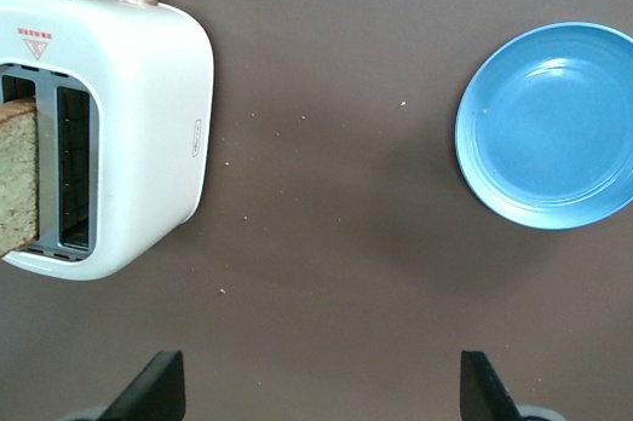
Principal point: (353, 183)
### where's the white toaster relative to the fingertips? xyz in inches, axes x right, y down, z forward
(-6.2, -5.6, 6.3)

